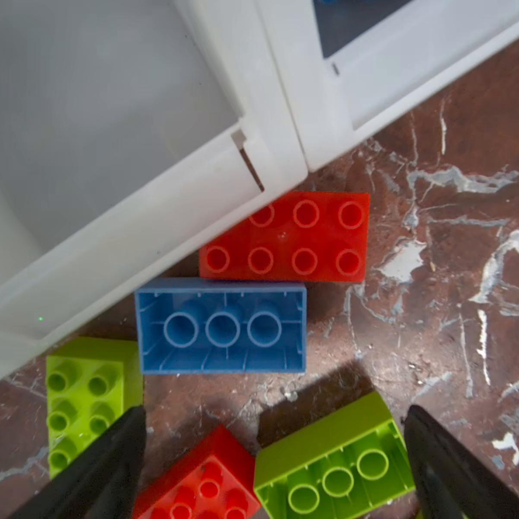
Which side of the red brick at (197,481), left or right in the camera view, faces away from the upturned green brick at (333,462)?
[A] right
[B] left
[B]
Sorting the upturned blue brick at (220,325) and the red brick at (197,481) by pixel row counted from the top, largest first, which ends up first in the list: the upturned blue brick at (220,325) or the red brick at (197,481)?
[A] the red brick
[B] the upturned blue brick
[A]
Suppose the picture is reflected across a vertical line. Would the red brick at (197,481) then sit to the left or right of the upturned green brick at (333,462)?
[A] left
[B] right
[B]
